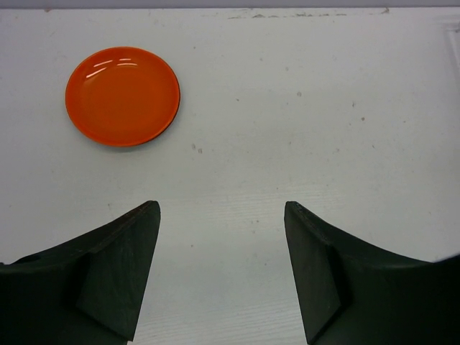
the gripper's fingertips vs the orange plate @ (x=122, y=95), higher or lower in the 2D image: Lower.
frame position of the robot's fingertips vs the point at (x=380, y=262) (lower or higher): Higher.
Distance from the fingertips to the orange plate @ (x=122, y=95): 12 inches.
